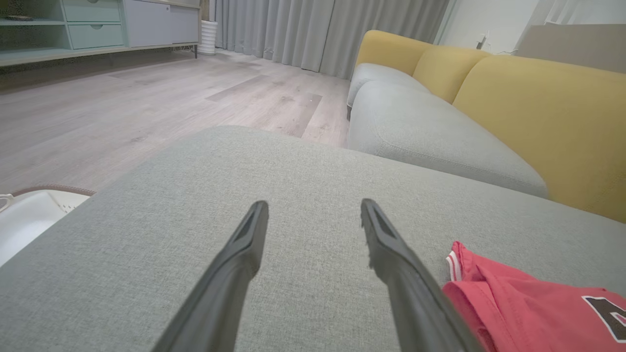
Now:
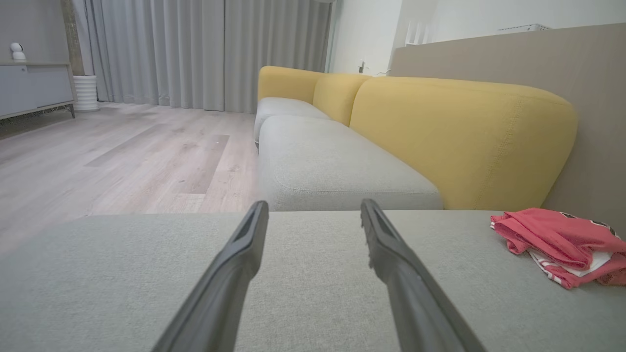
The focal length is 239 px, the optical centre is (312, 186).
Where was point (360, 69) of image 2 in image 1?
[478, 45]
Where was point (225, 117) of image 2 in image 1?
[319, 78]
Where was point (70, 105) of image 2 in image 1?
[195, 46]
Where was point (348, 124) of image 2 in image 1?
[451, 101]
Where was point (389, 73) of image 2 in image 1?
[515, 53]
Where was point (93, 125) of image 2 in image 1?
[211, 67]
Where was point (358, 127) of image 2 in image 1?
[463, 106]
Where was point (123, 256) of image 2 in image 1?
[277, 153]
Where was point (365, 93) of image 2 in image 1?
[481, 70]
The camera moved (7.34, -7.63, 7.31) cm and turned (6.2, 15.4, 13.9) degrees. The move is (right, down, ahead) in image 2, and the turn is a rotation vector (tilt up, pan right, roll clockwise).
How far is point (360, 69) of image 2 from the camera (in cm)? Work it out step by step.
In image 1: (478, 45)
Lens distortion: small
With the camera's turn undone = (478, 45) rotated by (-6.2, -15.4, -13.9) degrees = (362, 69)
Disparity in x = 362 - 360 = 2 px, too small to triangulate
Depth ≈ 232.4 cm
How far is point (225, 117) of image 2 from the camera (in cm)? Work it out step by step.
In image 1: (319, 78)
Lens distortion: small
With the camera's turn undone = (319, 78) rotated by (-6.2, -15.4, -13.9) degrees = (232, 113)
Disparity in x = 232 - 225 = 7 px, too small to triangulate
Depth ≈ 310.2 cm
